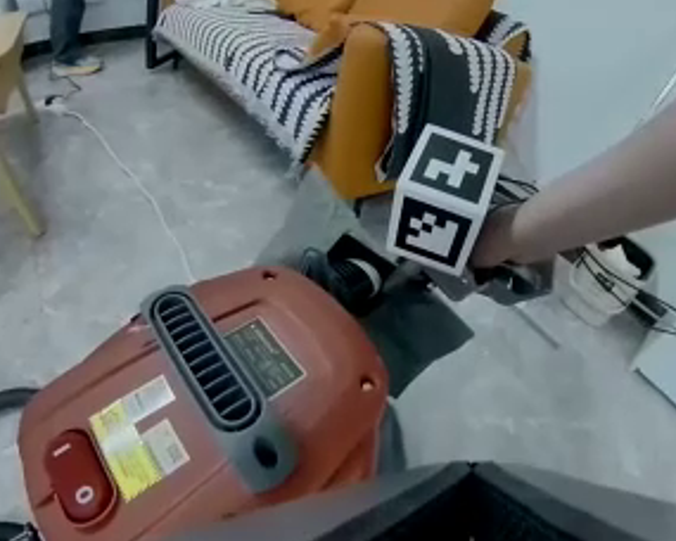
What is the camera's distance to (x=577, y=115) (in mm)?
933

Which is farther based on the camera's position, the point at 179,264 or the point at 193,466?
the point at 179,264

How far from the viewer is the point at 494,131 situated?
3.225ft

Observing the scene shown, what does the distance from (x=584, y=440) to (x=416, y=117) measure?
2.788 feet

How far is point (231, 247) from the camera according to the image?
3.196 ft

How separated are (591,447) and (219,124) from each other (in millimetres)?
1695

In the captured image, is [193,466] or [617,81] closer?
[193,466]

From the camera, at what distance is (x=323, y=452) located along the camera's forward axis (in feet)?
0.685

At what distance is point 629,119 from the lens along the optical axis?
0.796 meters

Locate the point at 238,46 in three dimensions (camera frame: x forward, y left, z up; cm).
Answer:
(109.9, 35.1, 70.3)

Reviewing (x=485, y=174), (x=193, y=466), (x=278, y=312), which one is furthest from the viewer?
(x=278, y=312)

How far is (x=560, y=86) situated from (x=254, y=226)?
1.050m

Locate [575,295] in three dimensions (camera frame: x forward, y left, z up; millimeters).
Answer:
(906, -696, -71)

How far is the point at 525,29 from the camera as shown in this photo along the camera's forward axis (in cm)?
92.1

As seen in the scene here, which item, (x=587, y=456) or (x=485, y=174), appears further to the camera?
(x=587, y=456)

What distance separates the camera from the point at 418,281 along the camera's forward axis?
13.58 inches

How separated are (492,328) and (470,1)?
97.7 cm

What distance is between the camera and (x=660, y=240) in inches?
32.57

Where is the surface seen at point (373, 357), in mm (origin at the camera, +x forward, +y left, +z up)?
(253, -24, -62)

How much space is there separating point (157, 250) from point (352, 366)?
84.8cm

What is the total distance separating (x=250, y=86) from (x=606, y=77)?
1.062 m

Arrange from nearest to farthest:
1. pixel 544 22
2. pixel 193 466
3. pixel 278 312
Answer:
pixel 193 466
pixel 278 312
pixel 544 22

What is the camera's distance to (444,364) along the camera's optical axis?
771mm
